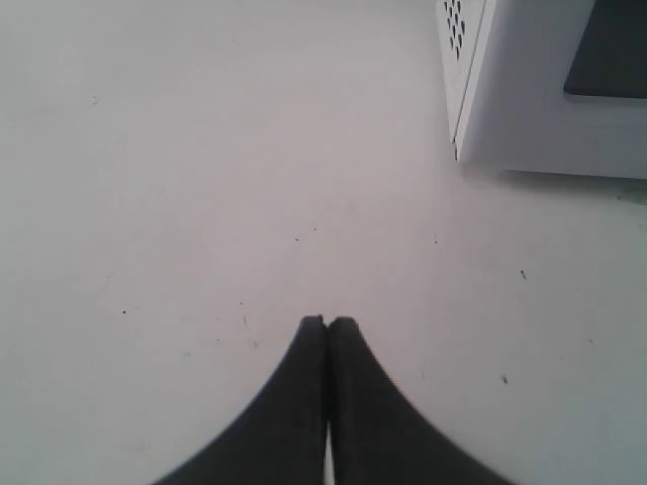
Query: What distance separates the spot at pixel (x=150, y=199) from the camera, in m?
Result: 0.360 metres
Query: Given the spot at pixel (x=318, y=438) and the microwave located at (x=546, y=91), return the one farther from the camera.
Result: the microwave located at (x=546, y=91)
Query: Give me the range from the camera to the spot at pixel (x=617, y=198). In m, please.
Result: 0.364 metres
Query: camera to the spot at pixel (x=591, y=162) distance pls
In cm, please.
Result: 34.2 centimetres
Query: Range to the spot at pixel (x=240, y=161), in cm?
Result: 39.4 centimetres
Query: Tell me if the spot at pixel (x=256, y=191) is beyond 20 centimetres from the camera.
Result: yes
